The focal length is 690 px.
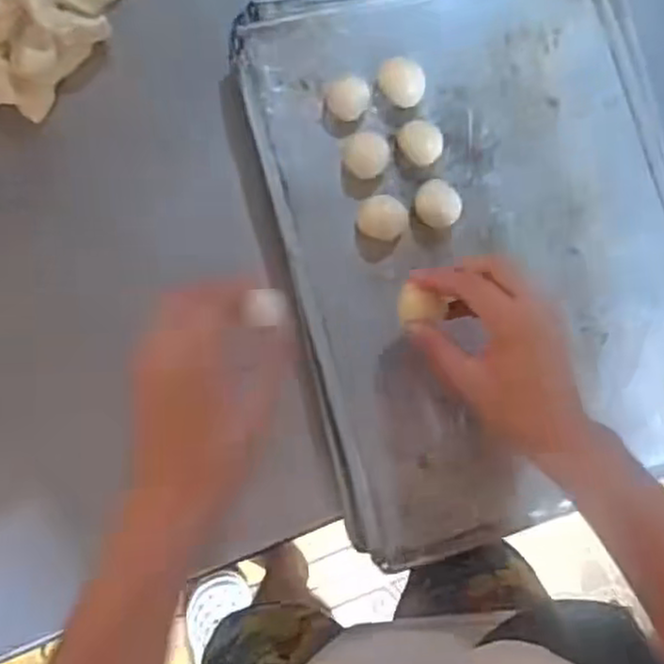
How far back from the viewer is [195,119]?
0.710 m

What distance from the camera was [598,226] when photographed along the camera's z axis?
0.566 metres

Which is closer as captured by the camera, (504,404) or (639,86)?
(504,404)

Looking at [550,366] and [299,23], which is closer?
[550,366]

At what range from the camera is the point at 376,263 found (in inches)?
21.93

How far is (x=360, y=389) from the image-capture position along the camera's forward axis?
55.2 centimetres

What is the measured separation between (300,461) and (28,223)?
0.354 m

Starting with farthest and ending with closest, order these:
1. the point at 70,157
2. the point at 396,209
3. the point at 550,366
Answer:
1. the point at 70,157
2. the point at 396,209
3. the point at 550,366

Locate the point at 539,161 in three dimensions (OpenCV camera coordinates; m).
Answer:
(0.177, -0.145, 0.570)

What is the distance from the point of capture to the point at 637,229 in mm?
569

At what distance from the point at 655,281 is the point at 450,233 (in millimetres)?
179

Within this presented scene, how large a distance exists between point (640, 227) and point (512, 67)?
0.177 metres

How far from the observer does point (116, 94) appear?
668 mm

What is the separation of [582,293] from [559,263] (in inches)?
1.25

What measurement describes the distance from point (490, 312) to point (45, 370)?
53.4 centimetres

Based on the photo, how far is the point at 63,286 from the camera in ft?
2.433

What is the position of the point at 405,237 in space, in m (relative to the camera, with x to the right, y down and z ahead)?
(0.061, -0.078, 0.564)

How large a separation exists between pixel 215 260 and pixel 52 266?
16.2cm

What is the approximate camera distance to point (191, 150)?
72.0cm

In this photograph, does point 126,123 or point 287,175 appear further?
point 126,123

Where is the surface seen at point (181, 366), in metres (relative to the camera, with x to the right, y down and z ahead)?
(-0.088, 0.019, 0.419)

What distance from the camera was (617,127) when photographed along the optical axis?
573 millimetres

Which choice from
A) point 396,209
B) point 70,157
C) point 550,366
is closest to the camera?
point 550,366
